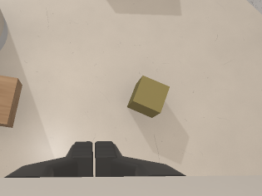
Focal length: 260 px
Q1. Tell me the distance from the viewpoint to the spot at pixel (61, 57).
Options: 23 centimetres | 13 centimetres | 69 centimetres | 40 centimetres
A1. 23 centimetres

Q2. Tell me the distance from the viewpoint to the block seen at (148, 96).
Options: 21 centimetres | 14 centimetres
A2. 21 centimetres

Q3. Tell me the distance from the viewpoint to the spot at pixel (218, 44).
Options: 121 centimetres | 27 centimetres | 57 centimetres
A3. 27 centimetres

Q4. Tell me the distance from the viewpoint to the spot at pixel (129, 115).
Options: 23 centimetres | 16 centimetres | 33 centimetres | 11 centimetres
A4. 23 centimetres

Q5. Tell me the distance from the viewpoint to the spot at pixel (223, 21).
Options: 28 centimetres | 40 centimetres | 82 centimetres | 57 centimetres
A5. 28 centimetres

